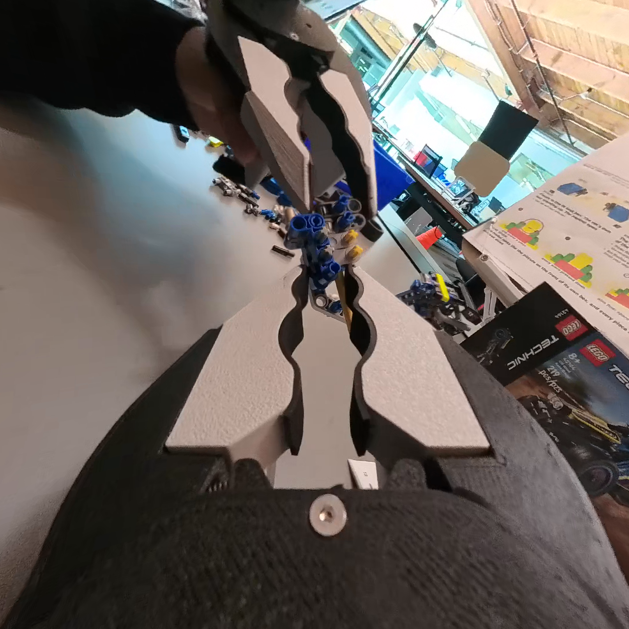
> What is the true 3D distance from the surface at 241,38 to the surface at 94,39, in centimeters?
approx. 11.7 centimeters
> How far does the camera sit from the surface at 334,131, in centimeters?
approx. 17.8 centimeters
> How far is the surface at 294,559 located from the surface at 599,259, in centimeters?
approx. 55.0 centimeters
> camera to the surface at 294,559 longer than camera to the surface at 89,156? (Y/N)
N
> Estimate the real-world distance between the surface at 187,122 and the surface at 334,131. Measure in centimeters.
approx. 13.3 centimeters
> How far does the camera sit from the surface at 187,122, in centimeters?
approx. 24.0 centimeters
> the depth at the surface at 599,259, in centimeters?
approx. 41.0 centimeters
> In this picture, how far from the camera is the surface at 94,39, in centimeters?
approx. 19.8 centimeters
